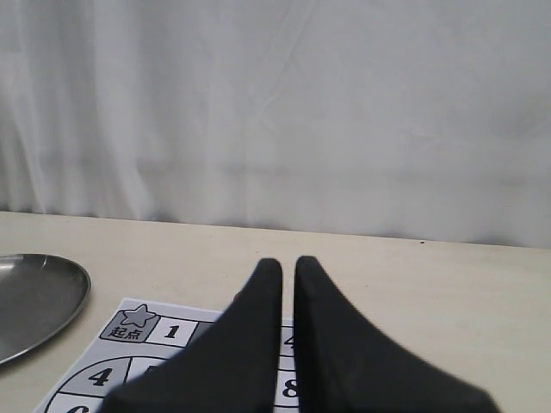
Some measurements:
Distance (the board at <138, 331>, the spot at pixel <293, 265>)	239 millimeters.
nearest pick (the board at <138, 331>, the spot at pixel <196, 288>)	The board at <138, 331>.
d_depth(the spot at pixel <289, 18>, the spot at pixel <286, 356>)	185 millimeters.
